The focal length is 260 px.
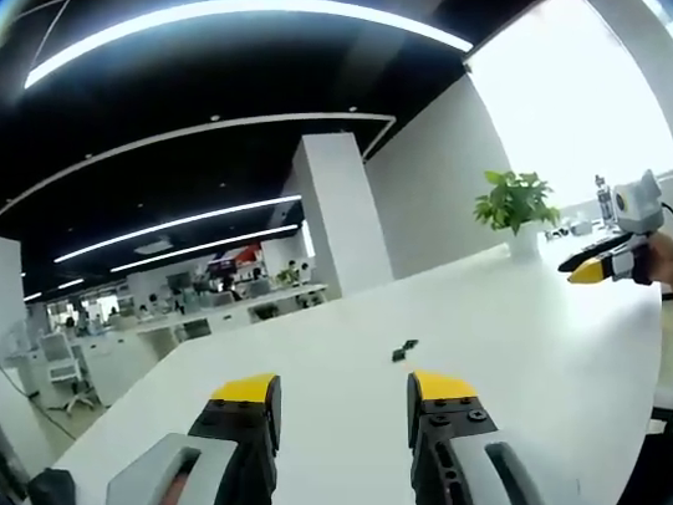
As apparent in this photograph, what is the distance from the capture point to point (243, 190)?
423.6cm

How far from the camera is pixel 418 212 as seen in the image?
11.039ft

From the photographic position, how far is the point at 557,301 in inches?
12.92

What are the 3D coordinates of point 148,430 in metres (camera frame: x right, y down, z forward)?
(-0.243, 0.231, 0.215)

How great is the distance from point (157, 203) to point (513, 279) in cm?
476.0

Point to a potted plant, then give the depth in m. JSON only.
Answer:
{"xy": [516, 205], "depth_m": 0.841}

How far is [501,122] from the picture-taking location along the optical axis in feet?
6.452

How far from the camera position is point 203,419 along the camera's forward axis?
6.5 centimetres

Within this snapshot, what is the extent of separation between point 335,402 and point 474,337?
0.741 feet

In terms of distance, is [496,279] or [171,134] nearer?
[496,279]

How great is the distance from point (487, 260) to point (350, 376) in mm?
962

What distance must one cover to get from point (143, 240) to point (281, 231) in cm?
297.8

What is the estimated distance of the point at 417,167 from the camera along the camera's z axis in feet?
10.474

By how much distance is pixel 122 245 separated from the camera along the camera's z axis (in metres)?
4.125

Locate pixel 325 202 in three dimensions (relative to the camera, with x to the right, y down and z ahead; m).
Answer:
(-0.136, -0.616, 3.188)

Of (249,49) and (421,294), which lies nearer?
(421,294)

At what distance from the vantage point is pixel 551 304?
33.2 cm

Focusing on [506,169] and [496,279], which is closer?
[496,279]
